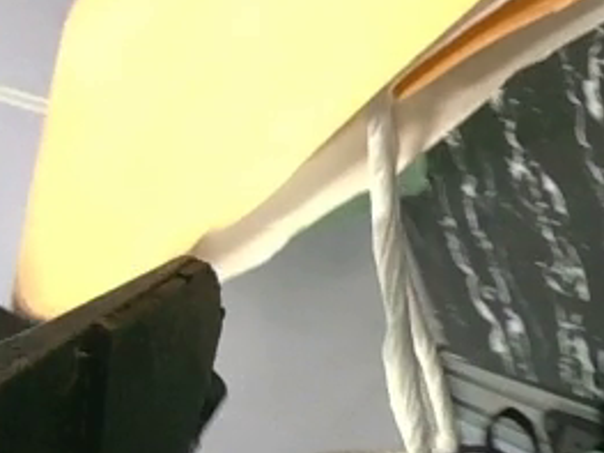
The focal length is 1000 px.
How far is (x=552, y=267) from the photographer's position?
1.960 ft

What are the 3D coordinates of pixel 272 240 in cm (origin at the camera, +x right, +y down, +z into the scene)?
(-0.4, 0.2, 18.5)

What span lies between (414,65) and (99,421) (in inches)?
2.77

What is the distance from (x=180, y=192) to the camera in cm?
20.9

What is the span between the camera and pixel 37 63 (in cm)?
80.2

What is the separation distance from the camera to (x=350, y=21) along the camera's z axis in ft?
0.584

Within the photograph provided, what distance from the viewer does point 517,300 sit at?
0.665 metres

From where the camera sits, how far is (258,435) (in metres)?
0.851

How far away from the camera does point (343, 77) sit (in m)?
0.170

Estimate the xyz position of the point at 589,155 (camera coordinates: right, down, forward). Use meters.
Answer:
(0.151, -0.037, 0.509)

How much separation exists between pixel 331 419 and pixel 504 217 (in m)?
0.301

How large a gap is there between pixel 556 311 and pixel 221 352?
317 millimetres

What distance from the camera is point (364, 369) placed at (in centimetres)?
87.0

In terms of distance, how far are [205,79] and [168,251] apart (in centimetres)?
4.5

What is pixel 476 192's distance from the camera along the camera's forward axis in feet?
2.181

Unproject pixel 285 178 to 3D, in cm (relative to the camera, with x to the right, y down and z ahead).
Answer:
(-0.2, -0.8, 17.4)

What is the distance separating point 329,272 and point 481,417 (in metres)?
0.174
